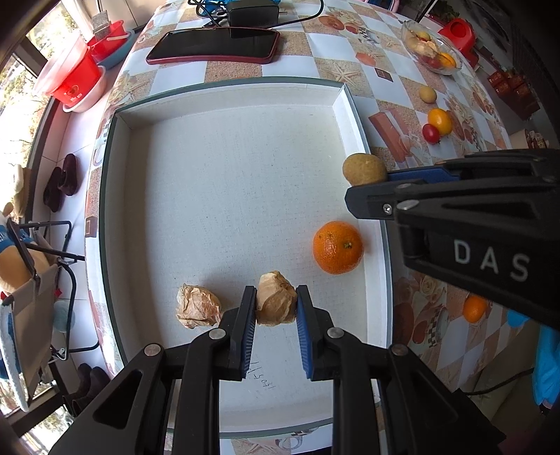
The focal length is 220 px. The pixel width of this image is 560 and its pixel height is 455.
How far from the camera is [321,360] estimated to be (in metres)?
0.065

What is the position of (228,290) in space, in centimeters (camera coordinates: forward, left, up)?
(15.2, 3.4, -3.7)

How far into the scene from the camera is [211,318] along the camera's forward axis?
128 mm

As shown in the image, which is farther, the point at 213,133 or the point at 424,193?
the point at 213,133

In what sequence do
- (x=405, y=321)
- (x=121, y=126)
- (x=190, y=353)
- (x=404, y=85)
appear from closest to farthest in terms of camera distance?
1. (x=190, y=353)
2. (x=121, y=126)
3. (x=405, y=321)
4. (x=404, y=85)

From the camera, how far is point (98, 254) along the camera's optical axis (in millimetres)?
143

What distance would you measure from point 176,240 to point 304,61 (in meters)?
0.227

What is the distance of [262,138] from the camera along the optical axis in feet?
0.534

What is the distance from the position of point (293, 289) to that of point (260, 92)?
156 mm

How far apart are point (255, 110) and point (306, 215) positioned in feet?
0.339

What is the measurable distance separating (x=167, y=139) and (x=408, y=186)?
18.0cm

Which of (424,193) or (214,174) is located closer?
(424,193)

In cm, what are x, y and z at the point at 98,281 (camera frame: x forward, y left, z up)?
(14.1, 15.7, -3.8)

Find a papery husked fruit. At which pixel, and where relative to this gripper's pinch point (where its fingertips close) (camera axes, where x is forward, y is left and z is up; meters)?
[276,299], offset (-0.031, -0.001, 0.006)

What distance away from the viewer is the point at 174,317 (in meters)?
0.146

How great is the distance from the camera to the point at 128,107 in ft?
0.407

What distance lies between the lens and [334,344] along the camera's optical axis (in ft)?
0.223

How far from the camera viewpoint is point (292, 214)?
16.0 cm

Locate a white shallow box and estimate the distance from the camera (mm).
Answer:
[224,195], 157 mm

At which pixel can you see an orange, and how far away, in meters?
[337,246], 0.134 meters

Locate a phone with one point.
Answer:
[213, 46]
